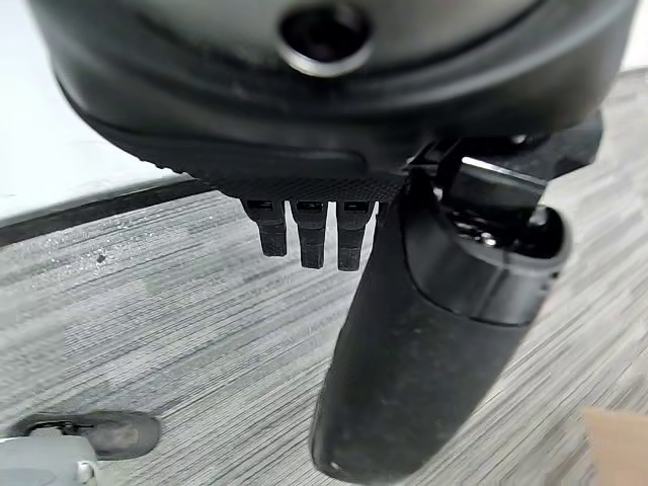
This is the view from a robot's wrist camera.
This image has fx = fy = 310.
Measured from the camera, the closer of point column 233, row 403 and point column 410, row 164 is point column 410, row 164.
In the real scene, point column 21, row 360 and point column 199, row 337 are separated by 26.0 cm, point to point.
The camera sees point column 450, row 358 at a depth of 7.1 cm.
